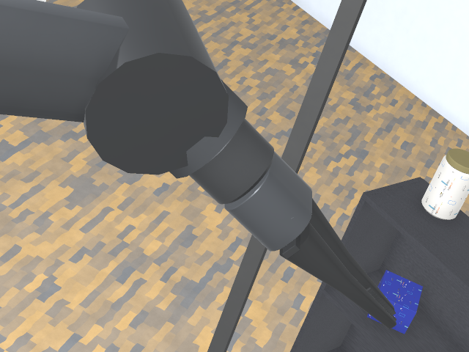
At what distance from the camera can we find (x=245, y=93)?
3428 millimetres

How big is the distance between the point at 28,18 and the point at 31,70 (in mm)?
32

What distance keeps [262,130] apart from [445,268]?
151.2 centimetres

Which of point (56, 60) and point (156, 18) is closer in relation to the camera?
point (56, 60)

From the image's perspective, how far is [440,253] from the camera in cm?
183.5

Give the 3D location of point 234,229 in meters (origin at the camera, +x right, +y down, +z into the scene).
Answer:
(0.001, 0.168, 2.694)

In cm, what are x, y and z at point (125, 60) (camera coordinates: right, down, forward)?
(-7.0, -7.4, 55.6)

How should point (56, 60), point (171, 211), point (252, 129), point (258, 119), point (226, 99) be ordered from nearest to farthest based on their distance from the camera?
point (56, 60) → point (226, 99) → point (252, 129) → point (171, 211) → point (258, 119)

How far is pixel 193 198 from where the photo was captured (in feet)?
9.075

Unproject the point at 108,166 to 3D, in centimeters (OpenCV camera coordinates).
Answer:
(-40.6, -3.2, 277.6)

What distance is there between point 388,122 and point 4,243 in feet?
5.918

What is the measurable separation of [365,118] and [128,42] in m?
3.041

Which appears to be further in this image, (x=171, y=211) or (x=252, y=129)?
(x=171, y=211)

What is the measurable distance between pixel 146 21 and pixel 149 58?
0.139 ft

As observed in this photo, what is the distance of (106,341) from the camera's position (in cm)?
217.3

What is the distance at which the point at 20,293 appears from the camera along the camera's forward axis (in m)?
2.221

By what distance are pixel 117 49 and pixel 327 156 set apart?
267.9 cm

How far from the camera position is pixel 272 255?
2643mm

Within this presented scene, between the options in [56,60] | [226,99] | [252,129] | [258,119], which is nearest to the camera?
[56,60]

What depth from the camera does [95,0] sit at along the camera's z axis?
62.7 cm

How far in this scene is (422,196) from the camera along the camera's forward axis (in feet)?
6.574

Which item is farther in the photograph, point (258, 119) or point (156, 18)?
point (258, 119)

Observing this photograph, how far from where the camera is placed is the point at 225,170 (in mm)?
627
